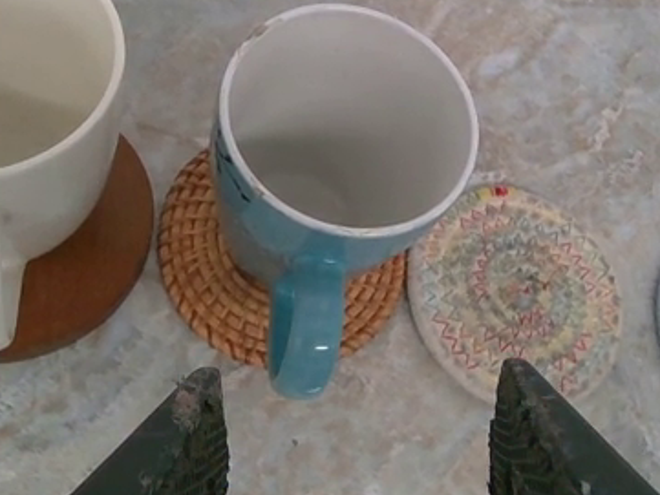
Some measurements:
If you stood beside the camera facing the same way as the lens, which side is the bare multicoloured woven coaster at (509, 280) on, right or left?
right
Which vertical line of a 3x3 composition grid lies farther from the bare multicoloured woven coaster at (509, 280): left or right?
left
